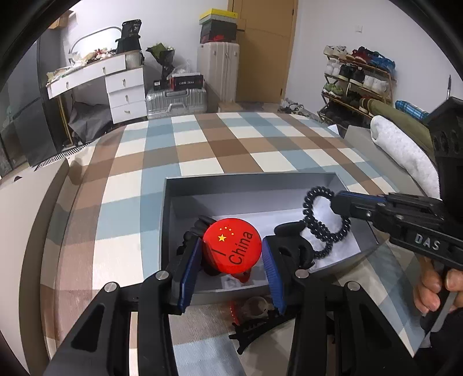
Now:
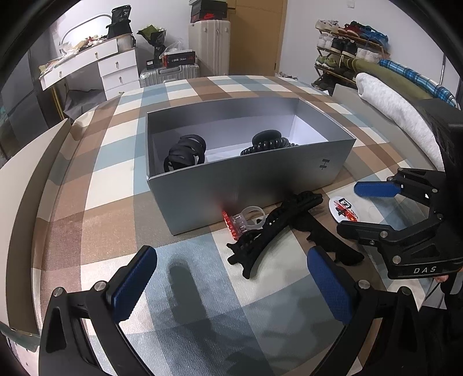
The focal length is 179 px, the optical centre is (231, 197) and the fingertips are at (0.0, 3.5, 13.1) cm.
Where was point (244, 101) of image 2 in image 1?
[270, 177]
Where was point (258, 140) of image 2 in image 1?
[283, 232]
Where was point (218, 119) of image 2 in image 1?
[240, 191]
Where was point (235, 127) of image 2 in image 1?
[257, 200]
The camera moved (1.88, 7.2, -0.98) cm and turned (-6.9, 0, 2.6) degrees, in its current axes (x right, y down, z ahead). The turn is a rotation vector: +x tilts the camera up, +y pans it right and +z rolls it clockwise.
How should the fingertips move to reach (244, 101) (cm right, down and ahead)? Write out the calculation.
Match in image 1: (270, 177)
Lens distortion: too large to triangulate
Depth by eye ≈ 17.2 cm
Right of the camera ≈ 1.4 cm
Down from the camera ≈ -10.3 cm
Offset = (right, down, depth) − fingertips = (1.4, -10.3, 17.2) − (0.0, 3.5, 13.1) = (1.4, -13.8, 4.1) cm
Between the fingers? no
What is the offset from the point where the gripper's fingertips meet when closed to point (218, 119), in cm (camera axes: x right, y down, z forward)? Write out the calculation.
Match in image 1: (240, 191)
Lens distortion: too large to triangulate
Depth by eye ≈ 17.9 cm
Right of the camera ≈ -1.3 cm
Down from the camera ≈ -8.4 cm
Offset = (right, down, depth) − fingertips = (-1.3, -8.4, 17.9) − (0.0, 3.5, 13.1) = (-1.3, -11.9, 4.8) cm
Between the fingers? no
